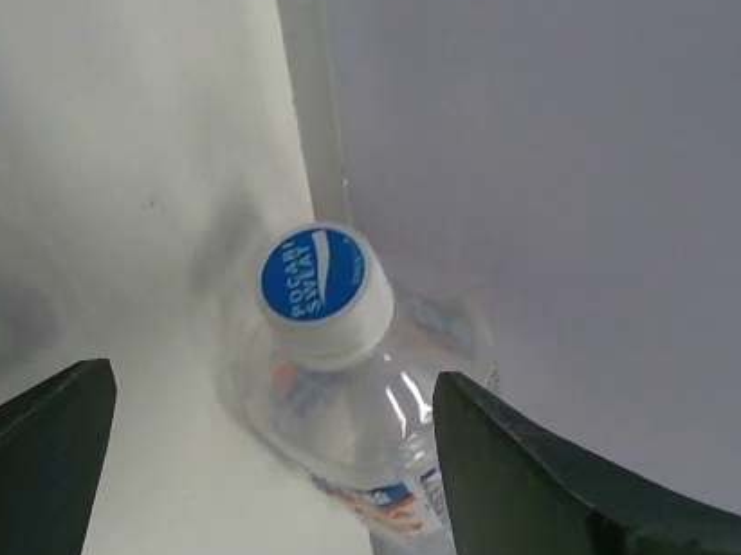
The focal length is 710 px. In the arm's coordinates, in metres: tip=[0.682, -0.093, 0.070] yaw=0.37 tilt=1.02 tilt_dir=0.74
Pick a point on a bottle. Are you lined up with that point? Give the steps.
Bottle: at (339, 361)
Spot straight below the gripper: (131, 315)
Offset right in the image: about 0.021 m
Offset up in the image: about -0.008 m
Image right, in the arm's axes = (cos(yaw), sin(yaw)) = (cos(0.37), sin(0.37)) = (0.932, 0.362)
Image up, in the arm's axes = (-sin(yaw), cos(yaw)) = (-0.362, 0.932)
Move = offset right * image right + offset up * image up = 0.021 * (0.932, 0.362) + (-0.008) * (-0.362, 0.932) = (0.022, 0.000) m
Target = tip + move = (0.682, -0.093) + (0.022, 0.000) = (0.704, -0.093) m
Distance to move = sqrt(0.022^2 + 0.000^2) = 0.022 m
Lined up (within 0.02 m)? 0.022 >= 0.02, so no
